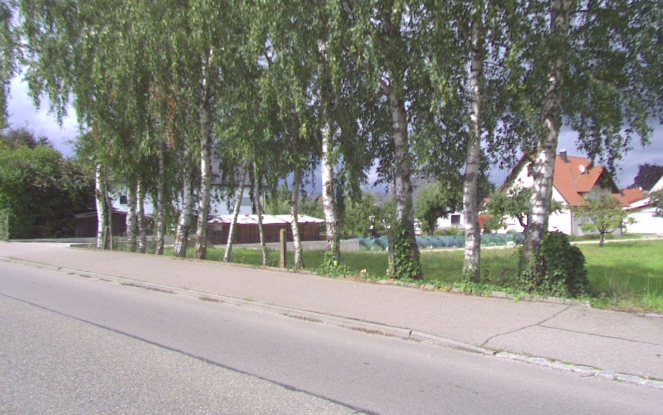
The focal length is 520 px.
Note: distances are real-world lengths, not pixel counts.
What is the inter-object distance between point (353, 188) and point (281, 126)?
2616 mm

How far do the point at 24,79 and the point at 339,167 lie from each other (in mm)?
11357

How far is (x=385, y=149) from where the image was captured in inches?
409

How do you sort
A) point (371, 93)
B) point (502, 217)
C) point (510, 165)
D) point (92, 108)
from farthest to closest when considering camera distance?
point (502, 217) → point (92, 108) → point (510, 165) → point (371, 93)

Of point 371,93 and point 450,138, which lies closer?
point 450,138

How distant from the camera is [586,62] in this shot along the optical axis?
23.5ft

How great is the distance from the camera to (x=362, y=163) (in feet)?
32.4

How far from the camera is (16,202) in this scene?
23.8 metres

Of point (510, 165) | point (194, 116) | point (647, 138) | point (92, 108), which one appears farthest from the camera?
point (194, 116)

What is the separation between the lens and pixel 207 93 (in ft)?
44.5

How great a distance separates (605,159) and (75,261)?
13.0 m

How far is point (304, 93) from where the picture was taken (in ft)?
29.8

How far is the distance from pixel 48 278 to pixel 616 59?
1162 centimetres

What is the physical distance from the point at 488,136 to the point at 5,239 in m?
23.1

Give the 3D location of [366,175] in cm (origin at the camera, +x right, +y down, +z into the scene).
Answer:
(70, -60, 1007)

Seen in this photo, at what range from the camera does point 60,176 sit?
2604 cm

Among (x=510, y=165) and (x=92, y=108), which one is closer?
(x=510, y=165)

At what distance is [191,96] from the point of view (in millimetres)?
12595

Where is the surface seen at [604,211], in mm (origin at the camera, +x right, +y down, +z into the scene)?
(20404, 317, 38317)

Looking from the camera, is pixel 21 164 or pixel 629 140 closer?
pixel 629 140

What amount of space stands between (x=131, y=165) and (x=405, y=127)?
8.97 meters

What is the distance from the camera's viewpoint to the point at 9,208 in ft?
77.1

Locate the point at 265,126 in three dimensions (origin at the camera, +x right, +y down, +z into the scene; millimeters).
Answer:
(-1468, -1771, 11605)
